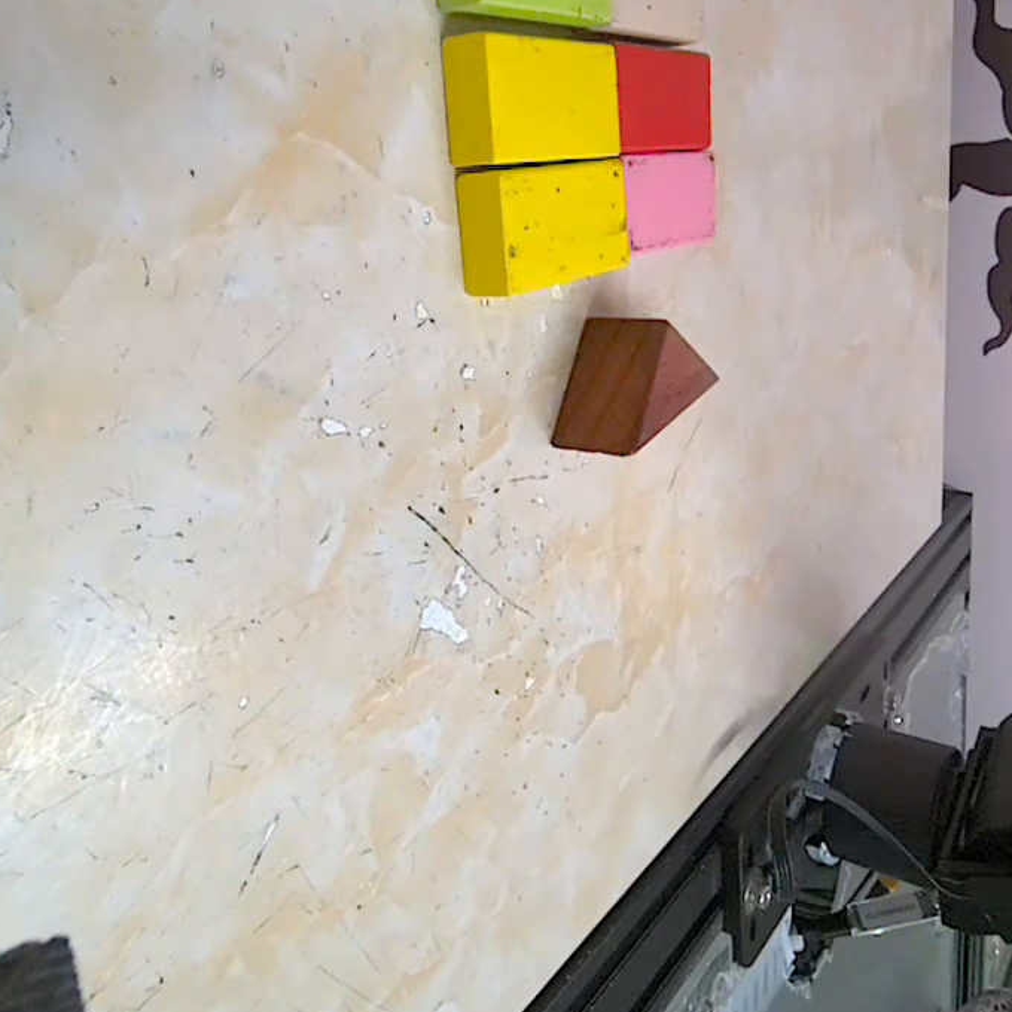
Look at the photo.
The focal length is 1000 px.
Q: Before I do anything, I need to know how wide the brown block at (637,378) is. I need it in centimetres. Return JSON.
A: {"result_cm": 3.7}
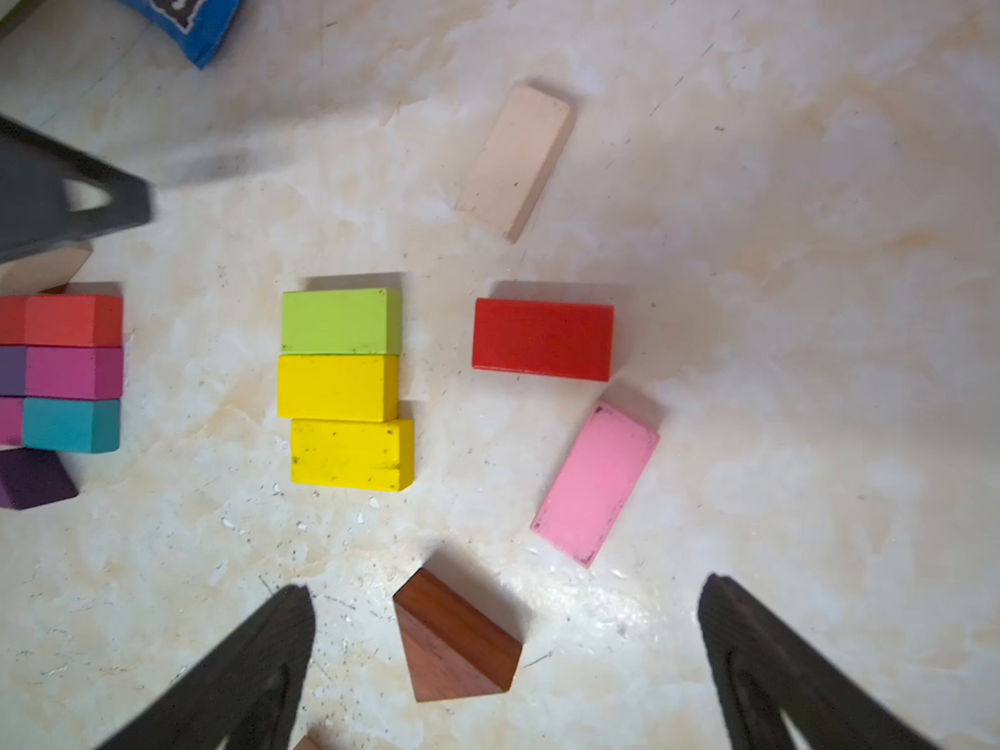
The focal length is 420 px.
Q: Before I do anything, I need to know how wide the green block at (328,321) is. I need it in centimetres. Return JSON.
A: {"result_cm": 2.9}
